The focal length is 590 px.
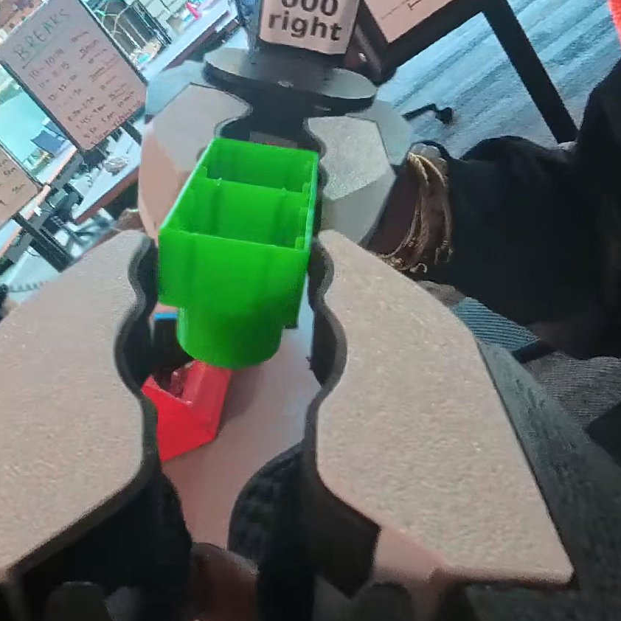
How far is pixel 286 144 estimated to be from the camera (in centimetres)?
23.2

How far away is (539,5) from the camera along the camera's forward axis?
2650mm

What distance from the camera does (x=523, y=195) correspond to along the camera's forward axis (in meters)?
0.334

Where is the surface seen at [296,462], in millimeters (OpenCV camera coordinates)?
(-13, 101, 408)

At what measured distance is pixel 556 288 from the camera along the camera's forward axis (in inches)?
13.50

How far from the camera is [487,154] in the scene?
34.4cm

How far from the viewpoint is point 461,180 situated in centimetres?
32.5

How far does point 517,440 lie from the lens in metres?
0.082

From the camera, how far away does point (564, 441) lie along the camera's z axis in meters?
0.083

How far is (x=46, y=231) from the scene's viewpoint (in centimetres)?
425.4
